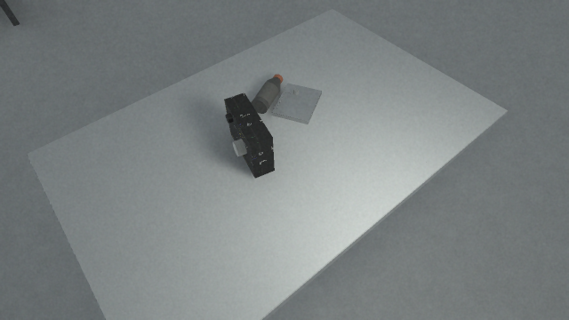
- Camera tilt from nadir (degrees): 38
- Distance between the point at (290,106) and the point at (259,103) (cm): 9
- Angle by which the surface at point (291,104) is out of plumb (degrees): 89
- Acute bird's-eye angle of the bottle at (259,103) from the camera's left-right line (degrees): 67
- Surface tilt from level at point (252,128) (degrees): 0
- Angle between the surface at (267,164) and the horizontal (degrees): 90
